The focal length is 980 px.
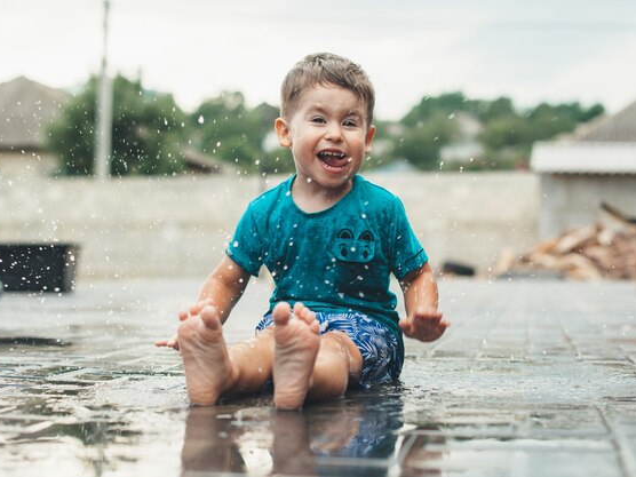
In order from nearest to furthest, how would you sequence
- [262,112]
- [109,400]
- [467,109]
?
[109,400]
[262,112]
[467,109]

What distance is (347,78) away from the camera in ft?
10.2

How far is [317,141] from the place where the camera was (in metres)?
3.07

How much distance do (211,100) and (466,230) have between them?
57.9 ft

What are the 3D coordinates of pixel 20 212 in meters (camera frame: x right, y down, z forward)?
(-6.98, -0.62, 23.04)

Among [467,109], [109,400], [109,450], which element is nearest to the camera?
[109,450]

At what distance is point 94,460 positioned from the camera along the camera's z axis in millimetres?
1928

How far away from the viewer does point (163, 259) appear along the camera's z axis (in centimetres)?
2196

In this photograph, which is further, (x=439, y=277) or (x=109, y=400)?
(x=439, y=277)

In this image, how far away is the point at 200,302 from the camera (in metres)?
2.65

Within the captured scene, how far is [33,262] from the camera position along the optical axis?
38.4 ft

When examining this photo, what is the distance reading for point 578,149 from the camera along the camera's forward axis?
22.8 meters

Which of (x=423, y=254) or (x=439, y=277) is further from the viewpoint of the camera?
(x=439, y=277)

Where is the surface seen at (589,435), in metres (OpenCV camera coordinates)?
(0.61, 0.44, 2.21)

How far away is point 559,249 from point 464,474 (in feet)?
65.5

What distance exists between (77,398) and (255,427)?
30.1 inches

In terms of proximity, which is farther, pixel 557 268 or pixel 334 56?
pixel 557 268

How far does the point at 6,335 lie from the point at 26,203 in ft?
61.0

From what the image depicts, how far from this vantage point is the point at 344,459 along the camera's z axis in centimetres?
192

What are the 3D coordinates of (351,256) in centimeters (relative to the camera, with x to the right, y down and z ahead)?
(11, 6, 308)

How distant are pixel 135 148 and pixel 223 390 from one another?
34503mm

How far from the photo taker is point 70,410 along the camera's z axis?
258 centimetres

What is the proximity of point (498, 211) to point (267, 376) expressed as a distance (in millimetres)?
19089
